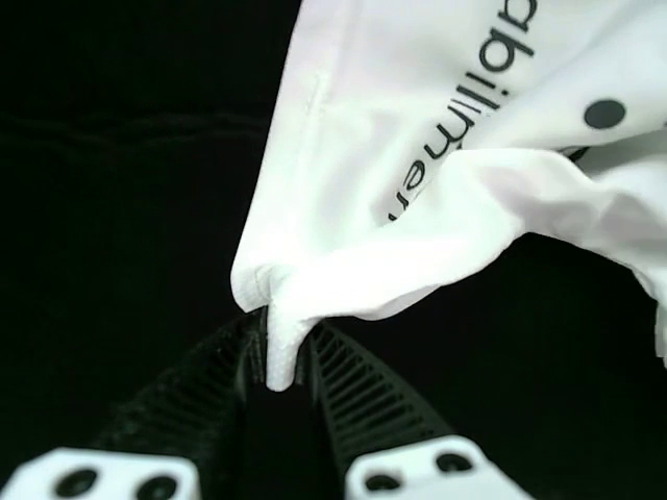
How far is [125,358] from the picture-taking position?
0.205 m

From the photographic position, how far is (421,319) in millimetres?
189

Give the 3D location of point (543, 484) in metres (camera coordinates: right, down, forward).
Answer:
(0.092, 0.100, 0.198)

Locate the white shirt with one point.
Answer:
(418, 156)

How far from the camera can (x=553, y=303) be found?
0.600 feet

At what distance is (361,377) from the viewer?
0.102 m

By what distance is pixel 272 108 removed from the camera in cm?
17.8

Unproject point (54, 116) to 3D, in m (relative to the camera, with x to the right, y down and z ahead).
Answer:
(-0.105, -0.050, 0.187)

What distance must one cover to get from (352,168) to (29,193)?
0.438ft

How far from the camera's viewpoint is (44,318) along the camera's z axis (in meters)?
0.204

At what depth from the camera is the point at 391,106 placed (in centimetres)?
16.7

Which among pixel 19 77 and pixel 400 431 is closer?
pixel 400 431

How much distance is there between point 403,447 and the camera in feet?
0.266

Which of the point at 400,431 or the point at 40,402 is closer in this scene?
the point at 400,431

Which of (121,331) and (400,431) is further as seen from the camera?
(121,331)

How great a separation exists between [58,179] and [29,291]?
51 millimetres

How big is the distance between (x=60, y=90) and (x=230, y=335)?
134mm

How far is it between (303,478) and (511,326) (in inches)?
4.31
